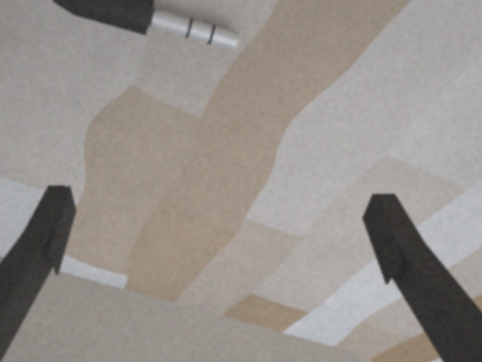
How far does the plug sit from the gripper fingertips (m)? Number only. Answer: 0.064
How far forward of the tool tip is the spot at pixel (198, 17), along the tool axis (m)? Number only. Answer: 0.058
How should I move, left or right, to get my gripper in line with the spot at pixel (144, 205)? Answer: left
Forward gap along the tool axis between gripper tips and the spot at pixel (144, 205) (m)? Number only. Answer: 0.061
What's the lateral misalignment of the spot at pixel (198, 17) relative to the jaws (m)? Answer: 0.007 left
